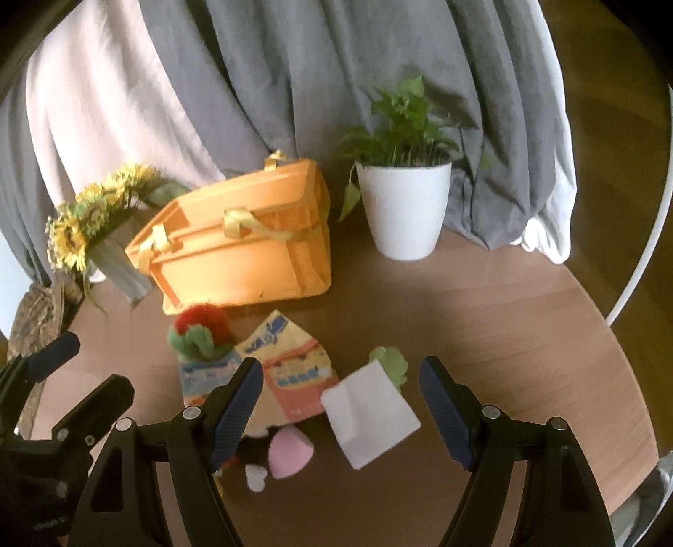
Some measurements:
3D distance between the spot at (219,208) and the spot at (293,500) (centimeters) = 46.3
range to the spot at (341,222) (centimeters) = 50.8
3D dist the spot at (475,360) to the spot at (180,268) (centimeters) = 40.2
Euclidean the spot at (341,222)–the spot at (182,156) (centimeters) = 36.6
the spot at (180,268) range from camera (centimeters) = 32.0
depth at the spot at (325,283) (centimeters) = 35.4
